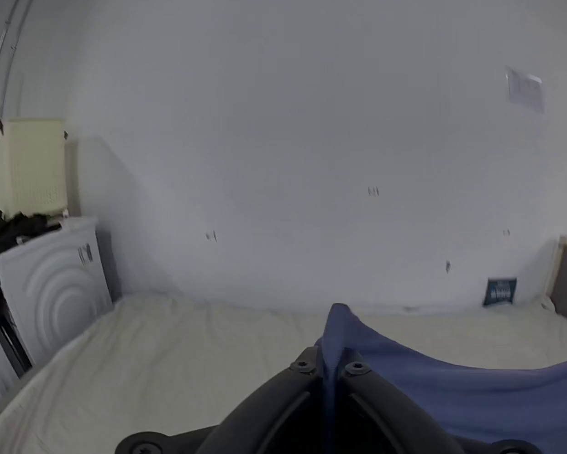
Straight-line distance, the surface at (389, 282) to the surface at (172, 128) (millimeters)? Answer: About 1109 millimeters apart.
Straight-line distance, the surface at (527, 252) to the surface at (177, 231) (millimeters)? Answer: About 1589 millimeters apart.
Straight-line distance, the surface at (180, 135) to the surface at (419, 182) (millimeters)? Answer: About 978 millimeters apart.
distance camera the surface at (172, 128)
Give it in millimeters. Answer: 1012 millimeters, roughly.
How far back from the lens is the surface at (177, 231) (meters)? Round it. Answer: Somewhere near 1.11 meters.
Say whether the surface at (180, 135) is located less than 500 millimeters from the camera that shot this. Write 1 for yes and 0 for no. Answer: 0
